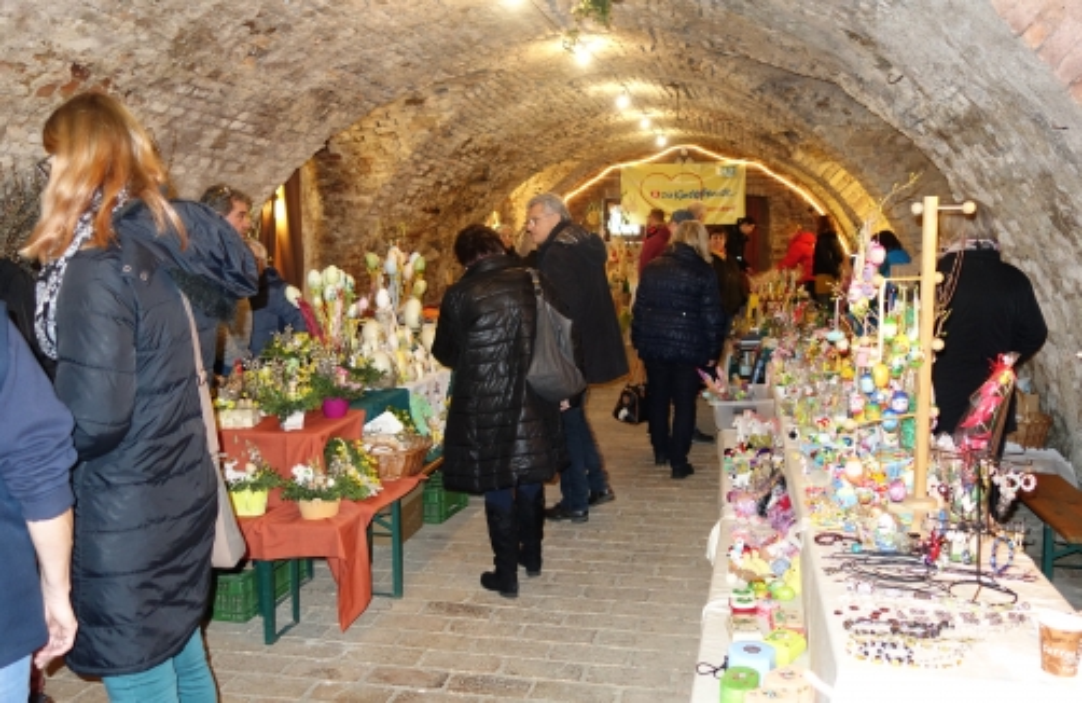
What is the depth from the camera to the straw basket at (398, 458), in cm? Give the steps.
Opposite edges: (365, 443), (431, 443)
Physical size across the line of sight ≈ 30.6 cm
Size in pixels = 431 - 365 = 66 px
Focal length ≈ 1090 px
Depth = focal length × physical size / size in pixels = 1090 × 30.6 / 66 = 505.4 cm
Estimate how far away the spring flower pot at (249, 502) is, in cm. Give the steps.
Opposite edges: (229, 495), (268, 495)
Physical size across the line of sight ≈ 15.9 cm
Size in pixels = 268 - 229 = 39 px
Depth = focal length × physical size / size in pixels = 1090 × 15.9 / 39 = 444.4 cm
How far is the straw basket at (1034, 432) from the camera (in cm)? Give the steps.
Opposite edges: (1013, 432), (1049, 432)
Physical size across the line of sight ≈ 19.8 cm
Size in pixels = 1049 - 1013 = 36 px
Depth = focal length × physical size / size in pixels = 1090 × 19.8 / 36 = 599.5 cm
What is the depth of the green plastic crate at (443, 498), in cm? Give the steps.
Opposite edges: (437, 470), (437, 524)
Physical size across the line of sight ≈ 30.3 cm
Size in pixels = 524 - 470 = 54 px
Depth = focal length × physical size / size in pixels = 1090 × 30.3 / 54 = 611.6 cm
